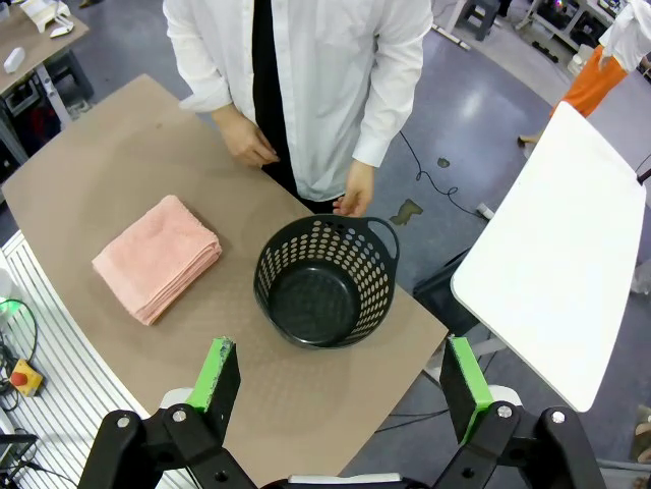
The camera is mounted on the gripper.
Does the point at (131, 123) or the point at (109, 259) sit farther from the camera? point at (131, 123)
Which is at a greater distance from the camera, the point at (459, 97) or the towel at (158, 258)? point at (459, 97)
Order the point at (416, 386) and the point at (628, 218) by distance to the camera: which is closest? point at (628, 218)
